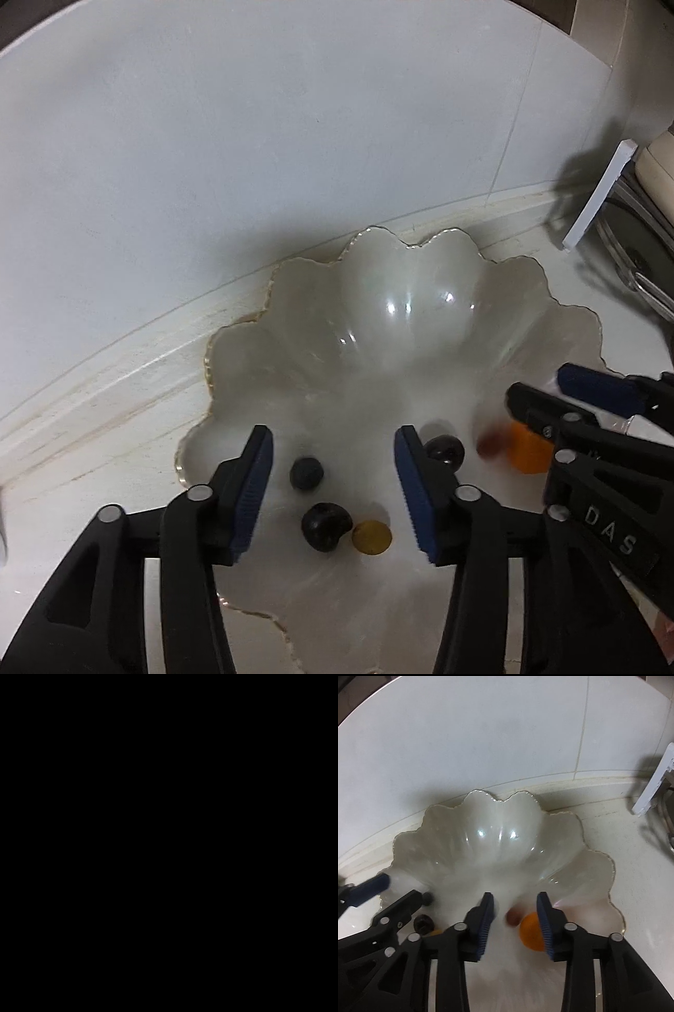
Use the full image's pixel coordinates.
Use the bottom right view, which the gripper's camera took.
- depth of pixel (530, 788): 21.8 centimeters
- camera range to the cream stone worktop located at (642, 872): 18.1 centimeters
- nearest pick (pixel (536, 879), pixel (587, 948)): pixel (587, 948)
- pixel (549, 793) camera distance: 22.0 centimeters
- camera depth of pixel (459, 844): 21.5 centimeters
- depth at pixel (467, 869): 21.6 centimeters
